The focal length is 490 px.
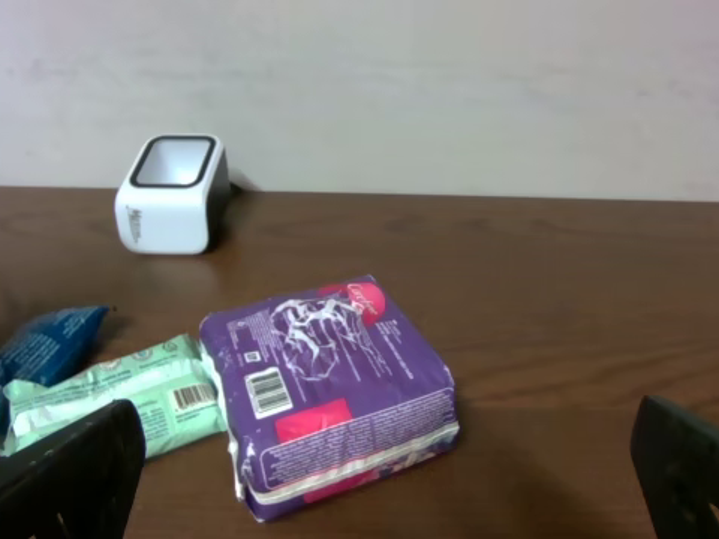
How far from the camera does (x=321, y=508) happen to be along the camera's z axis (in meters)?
0.257

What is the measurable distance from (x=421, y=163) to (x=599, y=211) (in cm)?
22.2

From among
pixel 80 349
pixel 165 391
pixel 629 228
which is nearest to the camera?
pixel 165 391

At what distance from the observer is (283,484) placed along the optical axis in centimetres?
23.5

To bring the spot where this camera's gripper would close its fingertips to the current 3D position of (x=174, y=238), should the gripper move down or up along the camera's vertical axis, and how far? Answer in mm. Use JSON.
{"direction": "up", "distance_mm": 64}

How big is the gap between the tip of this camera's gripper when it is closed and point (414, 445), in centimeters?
18.0

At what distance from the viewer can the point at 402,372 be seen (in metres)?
0.264

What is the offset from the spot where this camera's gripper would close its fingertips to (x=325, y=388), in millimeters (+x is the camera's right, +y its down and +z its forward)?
(-21, 27, 159)

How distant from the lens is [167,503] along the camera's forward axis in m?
0.261

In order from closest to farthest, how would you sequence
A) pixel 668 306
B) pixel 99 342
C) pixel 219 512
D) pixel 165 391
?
pixel 219 512 < pixel 165 391 < pixel 99 342 < pixel 668 306

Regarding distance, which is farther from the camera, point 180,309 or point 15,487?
point 180,309

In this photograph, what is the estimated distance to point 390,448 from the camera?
255 millimetres

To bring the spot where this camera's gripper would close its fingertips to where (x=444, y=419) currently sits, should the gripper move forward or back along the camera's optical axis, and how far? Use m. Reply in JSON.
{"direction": "forward", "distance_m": 0.170}

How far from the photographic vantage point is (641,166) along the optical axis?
1.897ft

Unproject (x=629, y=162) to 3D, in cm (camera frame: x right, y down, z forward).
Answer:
(33.1, -13.1, 57.7)

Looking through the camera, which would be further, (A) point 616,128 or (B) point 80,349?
(A) point 616,128

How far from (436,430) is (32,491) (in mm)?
223

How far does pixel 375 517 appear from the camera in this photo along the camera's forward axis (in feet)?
0.827

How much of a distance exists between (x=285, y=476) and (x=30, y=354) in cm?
19.8

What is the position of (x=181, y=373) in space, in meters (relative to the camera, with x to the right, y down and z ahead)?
(-0.108, 0.064, 0.302)

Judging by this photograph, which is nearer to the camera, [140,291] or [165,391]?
[165,391]

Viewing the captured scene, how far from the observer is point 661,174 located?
22.93 inches

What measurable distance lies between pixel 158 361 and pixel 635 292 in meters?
0.394

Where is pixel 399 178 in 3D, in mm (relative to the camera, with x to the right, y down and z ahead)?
(50, -113, 606)

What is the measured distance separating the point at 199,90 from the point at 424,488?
49.4 centimetres

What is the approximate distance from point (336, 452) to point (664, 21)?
553 millimetres

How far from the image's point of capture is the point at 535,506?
0.255 m
